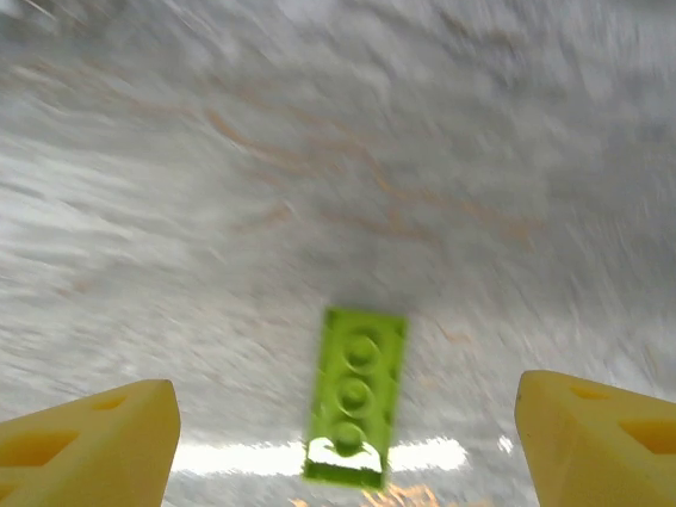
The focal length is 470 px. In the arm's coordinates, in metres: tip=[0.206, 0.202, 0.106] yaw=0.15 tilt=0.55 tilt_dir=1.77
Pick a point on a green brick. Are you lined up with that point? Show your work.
Green brick: pixel (361, 345)
Going straight down, the gripper lands at: (352, 339)
Error right in the image ~ 0.004 m
Error up in the image ~ -0.003 m
Image right, in the arm's axes = (cos(yaw), sin(yaw)) = (cos(0.15), sin(0.15)) = (0.989, 0.149)
Image up, in the arm's axes = (-sin(yaw), cos(yaw)) = (-0.149, 0.989)
Move = error right * image right + error up * image up = 0.004 * (0.989, 0.149) + (-0.003) * (-0.149, 0.989) = (0.004, -0.002) m
Target = tip + move = (0.206, 0.202) + (0.004, -0.002) = (0.210, 0.200) m
Distance to move = sqrt(0.004**2 + (-0.002)**2) = 0.004 m
Lined up (within 0.02 m)? 0.004 < 0.02, so yes
